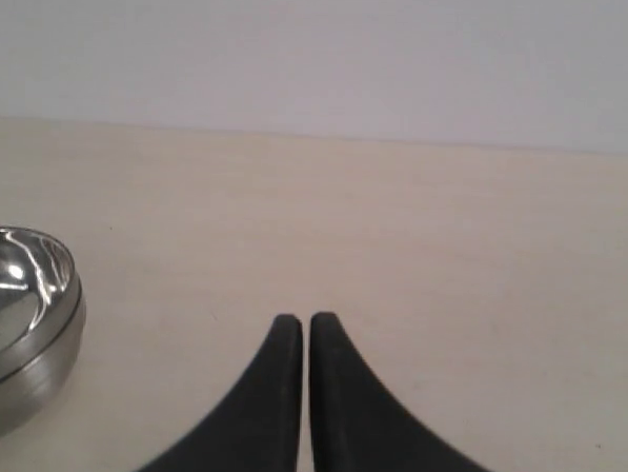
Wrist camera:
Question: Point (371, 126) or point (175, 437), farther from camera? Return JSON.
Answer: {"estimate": "point (371, 126)"}

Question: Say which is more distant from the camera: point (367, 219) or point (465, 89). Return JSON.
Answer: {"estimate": "point (465, 89)"}

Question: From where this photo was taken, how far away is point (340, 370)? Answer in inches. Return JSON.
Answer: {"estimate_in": 3.6}

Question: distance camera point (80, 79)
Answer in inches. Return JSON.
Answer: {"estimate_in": 26.6}

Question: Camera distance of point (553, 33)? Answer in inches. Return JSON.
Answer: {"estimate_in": 22.7}

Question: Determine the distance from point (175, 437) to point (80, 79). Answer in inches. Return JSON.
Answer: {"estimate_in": 21.4}

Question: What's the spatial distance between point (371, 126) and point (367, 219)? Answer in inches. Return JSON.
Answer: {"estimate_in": 8.3}

